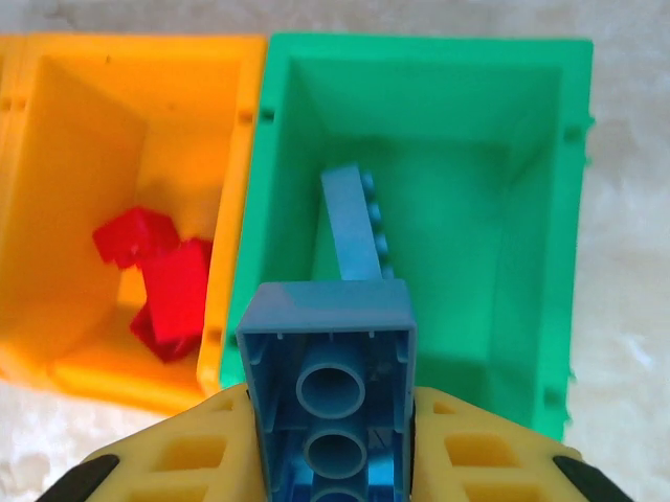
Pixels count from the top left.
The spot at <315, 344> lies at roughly 2.8 in from the camera.
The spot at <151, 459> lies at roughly 2.4 in from the camera.
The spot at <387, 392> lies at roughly 3.0 in from the camera.
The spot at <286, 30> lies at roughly 9.9 in from the camera.
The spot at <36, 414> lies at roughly 10.4 in from the camera.
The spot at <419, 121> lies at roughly 8.2 in from the camera.
